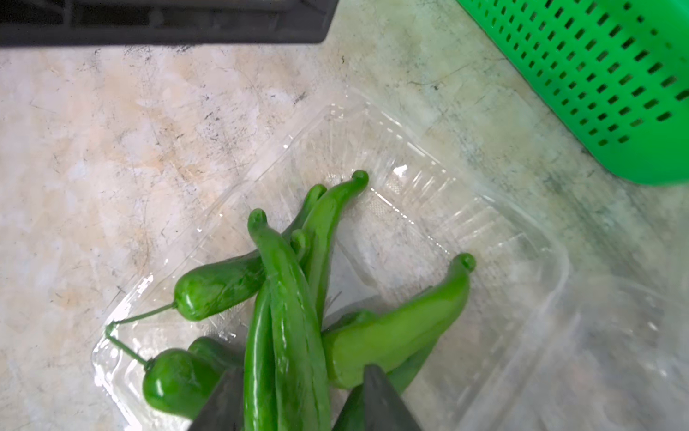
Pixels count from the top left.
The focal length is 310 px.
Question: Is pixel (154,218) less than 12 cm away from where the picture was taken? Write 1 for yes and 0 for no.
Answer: 0

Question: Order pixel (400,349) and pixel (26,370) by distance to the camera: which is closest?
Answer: Pixel (400,349).

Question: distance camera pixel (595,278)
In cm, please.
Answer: 20 cm.

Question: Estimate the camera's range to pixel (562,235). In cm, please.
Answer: 20 cm.

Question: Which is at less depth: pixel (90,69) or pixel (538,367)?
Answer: Pixel (538,367).

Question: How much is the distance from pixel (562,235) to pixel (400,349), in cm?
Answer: 13 cm.

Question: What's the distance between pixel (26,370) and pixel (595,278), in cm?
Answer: 33 cm.

